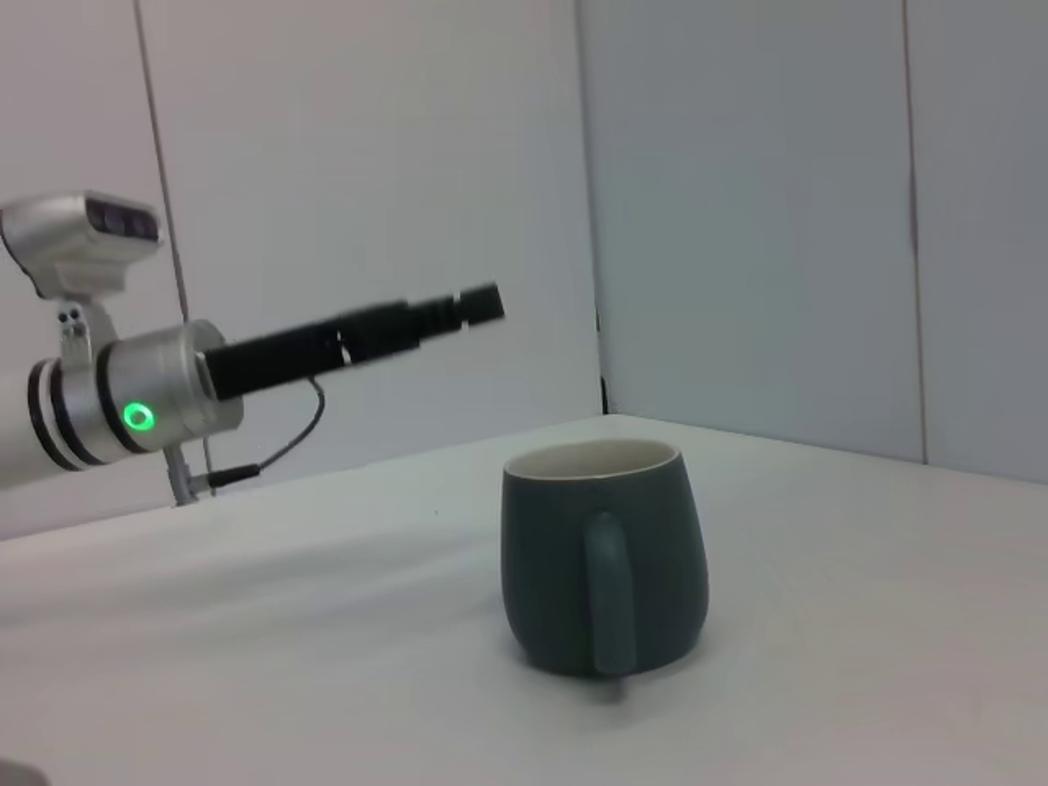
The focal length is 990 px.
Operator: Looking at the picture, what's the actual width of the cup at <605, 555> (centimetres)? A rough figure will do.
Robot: 9 centimetres
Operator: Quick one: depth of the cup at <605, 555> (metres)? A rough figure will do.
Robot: 0.42 metres
